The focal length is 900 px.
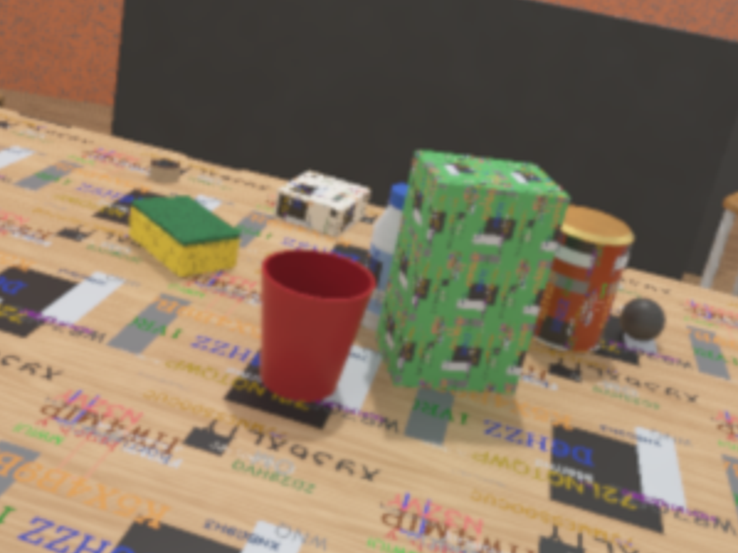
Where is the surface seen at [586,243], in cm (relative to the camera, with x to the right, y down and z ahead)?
(17.6, -2.8, 73.6)

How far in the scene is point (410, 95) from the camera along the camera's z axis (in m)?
1.321

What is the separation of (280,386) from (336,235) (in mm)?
308

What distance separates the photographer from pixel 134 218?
0.810 meters

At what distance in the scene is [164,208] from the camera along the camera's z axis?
2.647 feet

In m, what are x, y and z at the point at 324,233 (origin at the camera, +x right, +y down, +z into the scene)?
(-0.046, -0.045, 0.920)

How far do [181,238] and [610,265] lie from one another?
35.8cm

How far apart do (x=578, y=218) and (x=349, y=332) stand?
0.846ft

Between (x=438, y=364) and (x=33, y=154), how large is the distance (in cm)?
54.8

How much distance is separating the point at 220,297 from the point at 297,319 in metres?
0.170

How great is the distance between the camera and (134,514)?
50.4cm

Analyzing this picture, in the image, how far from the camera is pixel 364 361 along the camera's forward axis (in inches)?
27.66

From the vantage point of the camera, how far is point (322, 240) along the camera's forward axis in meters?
0.902

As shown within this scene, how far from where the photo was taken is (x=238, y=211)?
931 millimetres

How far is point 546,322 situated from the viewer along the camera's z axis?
77.2 cm

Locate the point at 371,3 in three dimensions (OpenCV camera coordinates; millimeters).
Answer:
(4, -399, 1282)

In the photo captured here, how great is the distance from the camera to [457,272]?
645mm
